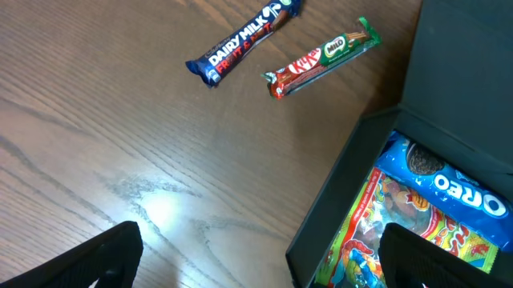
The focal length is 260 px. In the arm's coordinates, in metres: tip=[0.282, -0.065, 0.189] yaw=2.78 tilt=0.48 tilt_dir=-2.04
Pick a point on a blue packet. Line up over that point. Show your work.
Blue packet: at (478, 208)
Going straight down, the gripper lands at: (248, 178)
Gap right in the image ≈ 0.230 m
Gap up in the image ≈ -0.025 m
Image right, in the arm's axes = (cos(yaw), sin(yaw)) = (cos(2.78), sin(2.78)) = (-0.935, 0.354)
Image up, in the arm's axes = (-sin(yaw), cos(yaw)) = (-0.354, -0.935)
Move = gap right · image right + gap up · image up = 0.230 · (-0.935, 0.354) + (-0.025) · (-0.354, -0.935) = (-0.206, 0.105) m
Goal = tip + move = (0.282, -0.065) + (-0.206, 0.105) = (0.076, 0.040) m
Length of the move = √((-0.206)² + 0.105²) = 0.231 m
Lined up already (within 0.02 m)? 0.231 ≥ 0.02, so no
